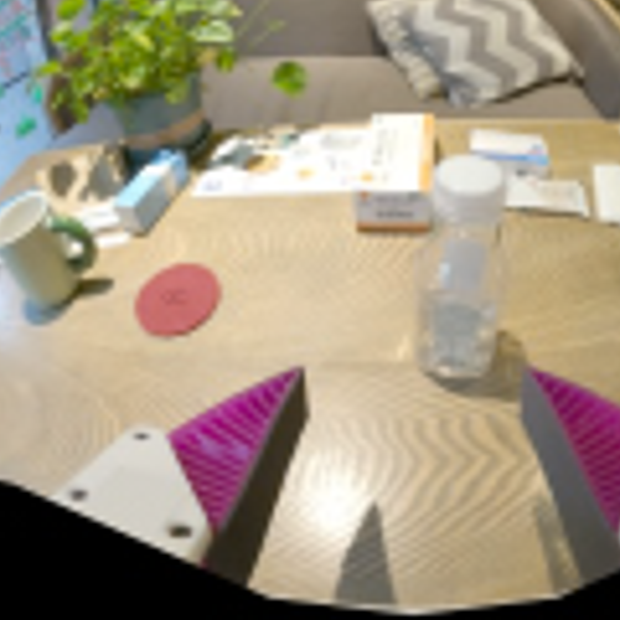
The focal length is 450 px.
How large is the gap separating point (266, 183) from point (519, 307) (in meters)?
0.323

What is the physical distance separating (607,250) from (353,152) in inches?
12.85

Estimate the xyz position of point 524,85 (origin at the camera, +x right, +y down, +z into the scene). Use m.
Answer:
(0.555, -0.584, 0.986)

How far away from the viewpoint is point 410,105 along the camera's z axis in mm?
1052

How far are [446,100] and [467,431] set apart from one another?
1.032 metres

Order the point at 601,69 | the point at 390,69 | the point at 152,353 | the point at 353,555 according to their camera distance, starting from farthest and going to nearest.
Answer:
the point at 390,69 → the point at 601,69 → the point at 152,353 → the point at 353,555

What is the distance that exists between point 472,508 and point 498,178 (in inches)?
8.03

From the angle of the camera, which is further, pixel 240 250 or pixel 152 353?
pixel 240 250

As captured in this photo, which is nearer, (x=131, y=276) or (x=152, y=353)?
(x=152, y=353)

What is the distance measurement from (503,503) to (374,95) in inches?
43.40

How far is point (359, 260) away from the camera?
41.6cm

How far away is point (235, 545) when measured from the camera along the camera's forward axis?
9.2 centimetres

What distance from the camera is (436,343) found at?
29.3 centimetres

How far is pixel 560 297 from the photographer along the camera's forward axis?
1.132 ft

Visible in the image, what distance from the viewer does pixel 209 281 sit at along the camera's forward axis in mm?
427

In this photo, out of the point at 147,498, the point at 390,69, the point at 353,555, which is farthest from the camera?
the point at 390,69

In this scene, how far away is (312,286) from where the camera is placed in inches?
15.97

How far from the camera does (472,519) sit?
25.1 cm

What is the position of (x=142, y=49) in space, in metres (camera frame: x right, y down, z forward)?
(-0.216, -0.284, 0.442)

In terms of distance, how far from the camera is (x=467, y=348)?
0.943 feet

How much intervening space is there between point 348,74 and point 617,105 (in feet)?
2.558

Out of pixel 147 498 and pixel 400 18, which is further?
pixel 400 18

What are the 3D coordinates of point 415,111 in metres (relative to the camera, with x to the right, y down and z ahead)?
(0.258, -0.499, 1.039)
